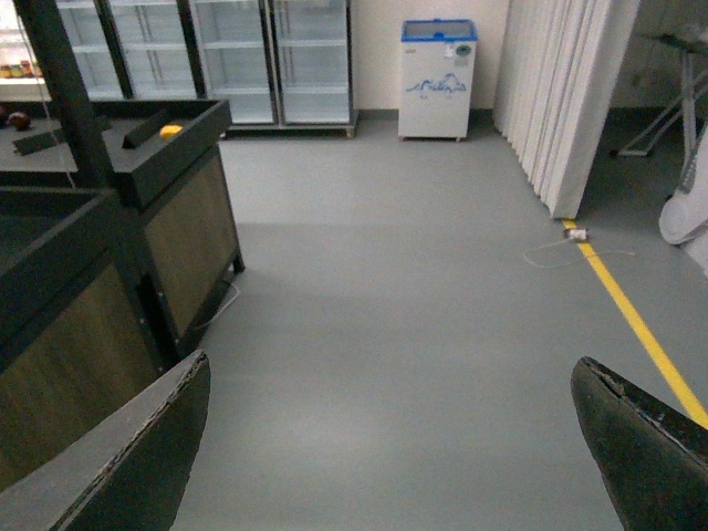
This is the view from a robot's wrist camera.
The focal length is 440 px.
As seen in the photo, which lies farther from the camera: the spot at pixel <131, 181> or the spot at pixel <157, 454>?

spot at pixel <131, 181>

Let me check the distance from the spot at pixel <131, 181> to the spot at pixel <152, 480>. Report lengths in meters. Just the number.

1.054

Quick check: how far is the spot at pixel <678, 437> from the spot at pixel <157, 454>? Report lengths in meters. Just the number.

0.089

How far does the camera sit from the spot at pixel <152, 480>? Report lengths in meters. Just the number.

0.076

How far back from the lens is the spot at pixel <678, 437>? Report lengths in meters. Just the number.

0.072

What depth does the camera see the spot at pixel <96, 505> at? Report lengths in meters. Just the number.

0.063

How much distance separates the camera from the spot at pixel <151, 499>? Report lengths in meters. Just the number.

0.076

